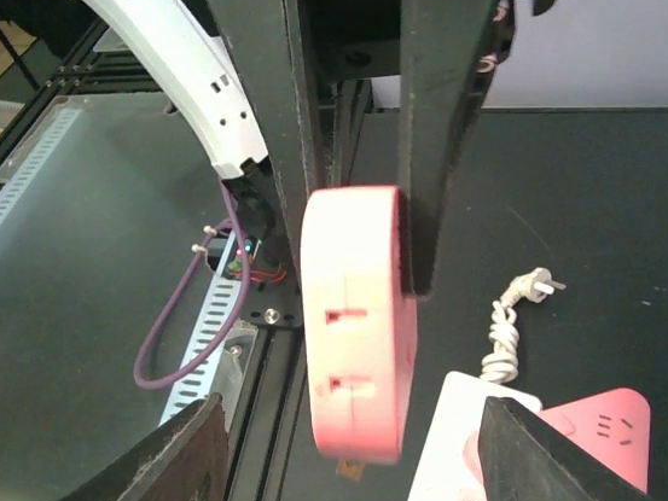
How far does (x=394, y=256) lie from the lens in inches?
3.39

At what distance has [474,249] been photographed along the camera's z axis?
1.645ft

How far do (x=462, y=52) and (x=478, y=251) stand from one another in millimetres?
430

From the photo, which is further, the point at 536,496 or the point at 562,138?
the point at 562,138

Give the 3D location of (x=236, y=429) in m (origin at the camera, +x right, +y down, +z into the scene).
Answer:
(-0.088, 0.161, 0.424)

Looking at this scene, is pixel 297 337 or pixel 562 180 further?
pixel 562 180

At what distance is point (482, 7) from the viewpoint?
0.088 meters

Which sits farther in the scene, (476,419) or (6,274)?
(6,274)

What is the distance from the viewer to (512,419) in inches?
3.16

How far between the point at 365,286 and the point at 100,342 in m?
0.498

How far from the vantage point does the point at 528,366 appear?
418 mm

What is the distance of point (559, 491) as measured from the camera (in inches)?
2.43

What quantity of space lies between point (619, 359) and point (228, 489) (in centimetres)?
35.8

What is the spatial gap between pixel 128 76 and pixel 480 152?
61.3cm

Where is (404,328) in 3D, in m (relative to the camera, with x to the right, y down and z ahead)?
(0.015, 0.017, 0.101)

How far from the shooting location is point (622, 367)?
0.404m

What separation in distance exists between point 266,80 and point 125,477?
0.076 metres

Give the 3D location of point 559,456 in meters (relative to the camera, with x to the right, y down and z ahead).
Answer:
(0.033, 0.031, 0.068)

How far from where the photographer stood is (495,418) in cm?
8.4

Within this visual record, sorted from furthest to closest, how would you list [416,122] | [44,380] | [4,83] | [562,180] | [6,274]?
[4,83] > [6,274] > [562,180] > [44,380] > [416,122]

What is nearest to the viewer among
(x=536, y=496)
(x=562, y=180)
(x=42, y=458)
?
(x=536, y=496)

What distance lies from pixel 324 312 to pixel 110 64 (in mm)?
931

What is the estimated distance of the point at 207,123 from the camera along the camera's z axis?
15.08 inches
